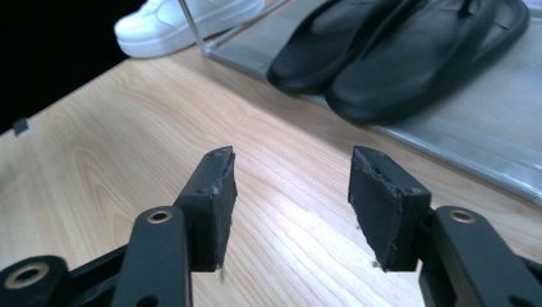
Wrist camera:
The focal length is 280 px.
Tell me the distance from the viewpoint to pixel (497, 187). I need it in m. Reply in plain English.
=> It's 0.211 m away.
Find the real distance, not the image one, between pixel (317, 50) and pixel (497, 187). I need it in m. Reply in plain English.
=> Somewhere around 0.217 m.
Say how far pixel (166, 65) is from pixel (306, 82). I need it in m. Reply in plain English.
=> I get 0.281 m.
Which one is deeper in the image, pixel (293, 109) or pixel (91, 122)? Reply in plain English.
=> Pixel (91, 122), it's more distant.
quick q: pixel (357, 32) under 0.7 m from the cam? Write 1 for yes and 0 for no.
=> 1
